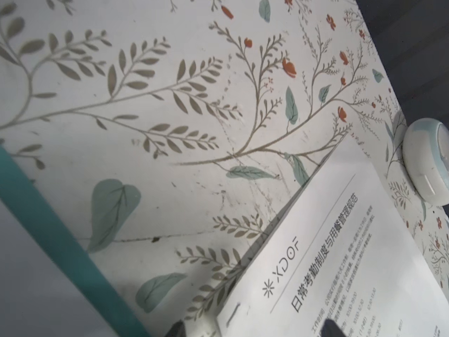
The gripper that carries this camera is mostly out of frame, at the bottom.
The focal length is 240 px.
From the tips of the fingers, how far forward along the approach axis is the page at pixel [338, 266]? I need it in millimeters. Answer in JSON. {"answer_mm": 84}
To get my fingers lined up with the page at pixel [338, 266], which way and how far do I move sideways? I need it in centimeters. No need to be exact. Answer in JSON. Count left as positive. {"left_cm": -7}
